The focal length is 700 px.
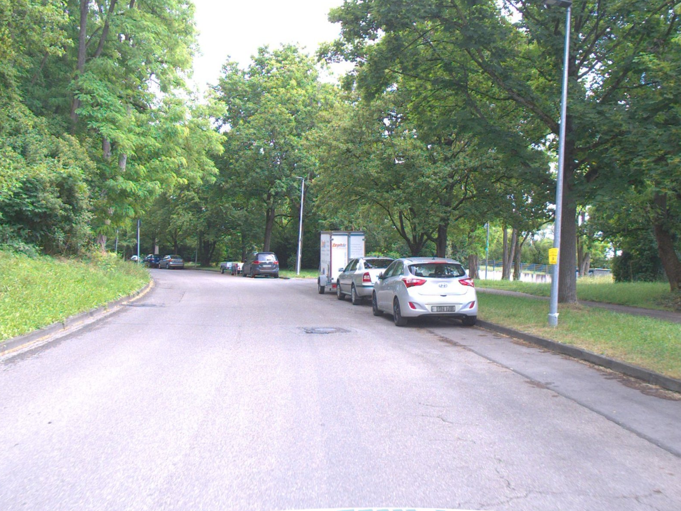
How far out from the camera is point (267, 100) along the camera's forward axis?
4501cm

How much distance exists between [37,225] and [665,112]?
18.7 meters

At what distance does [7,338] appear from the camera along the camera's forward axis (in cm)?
1076

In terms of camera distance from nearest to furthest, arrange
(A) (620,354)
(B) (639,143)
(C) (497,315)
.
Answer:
1. (A) (620,354)
2. (B) (639,143)
3. (C) (497,315)

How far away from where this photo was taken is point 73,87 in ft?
81.7

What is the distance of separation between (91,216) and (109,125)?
3325 millimetres

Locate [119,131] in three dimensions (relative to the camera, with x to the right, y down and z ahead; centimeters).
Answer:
(-779, -418, 2475)

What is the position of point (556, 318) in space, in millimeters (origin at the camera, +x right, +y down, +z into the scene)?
(4158, 1164, 13354)

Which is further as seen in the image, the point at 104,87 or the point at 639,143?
the point at 104,87

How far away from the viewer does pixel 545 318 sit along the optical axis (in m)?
14.1

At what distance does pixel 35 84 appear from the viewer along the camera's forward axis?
2846cm

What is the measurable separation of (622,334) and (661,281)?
2104cm

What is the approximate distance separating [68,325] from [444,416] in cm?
906

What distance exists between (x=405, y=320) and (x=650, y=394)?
301 inches

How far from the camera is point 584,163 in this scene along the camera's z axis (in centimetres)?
1698

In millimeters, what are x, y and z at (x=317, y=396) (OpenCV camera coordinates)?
(-255, 1471, 7647)

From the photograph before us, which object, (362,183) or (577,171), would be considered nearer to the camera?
(577,171)

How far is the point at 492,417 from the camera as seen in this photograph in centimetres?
669

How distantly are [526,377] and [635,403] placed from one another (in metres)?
1.82

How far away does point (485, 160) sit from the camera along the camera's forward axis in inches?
955

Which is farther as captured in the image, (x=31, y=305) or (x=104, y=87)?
(x=104, y=87)

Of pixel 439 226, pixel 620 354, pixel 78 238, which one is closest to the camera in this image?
pixel 620 354

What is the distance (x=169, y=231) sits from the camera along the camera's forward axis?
78880 mm
